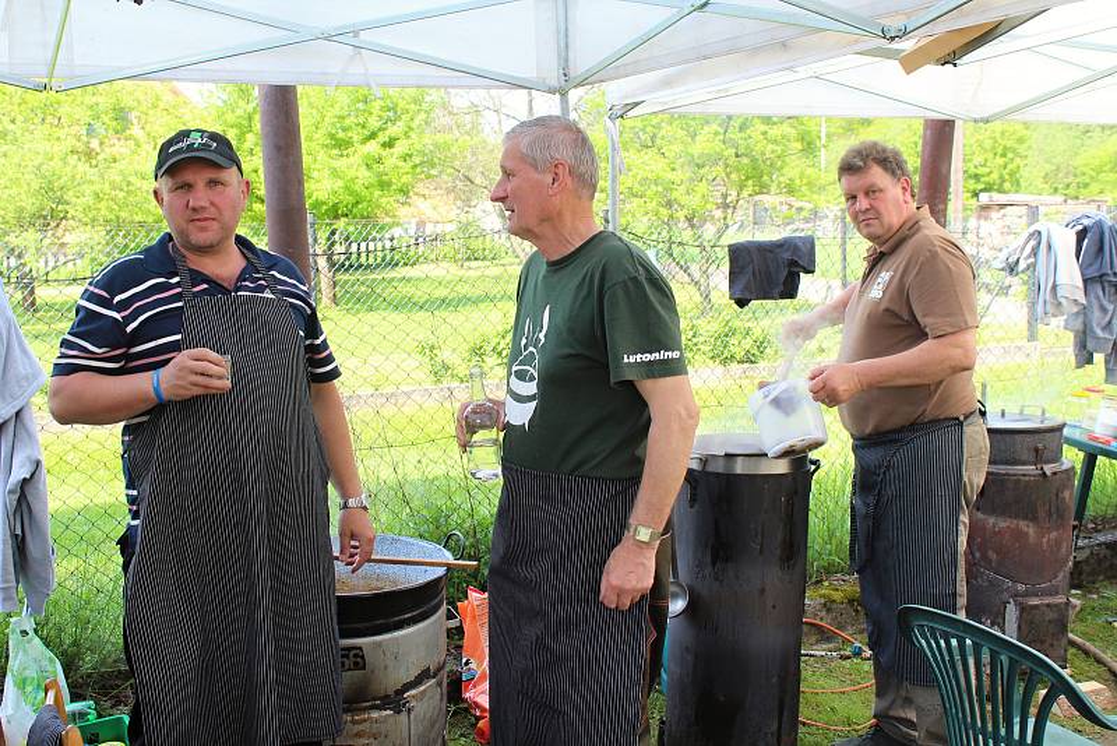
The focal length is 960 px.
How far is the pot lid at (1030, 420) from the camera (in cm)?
455.5
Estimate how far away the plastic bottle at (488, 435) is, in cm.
301.8
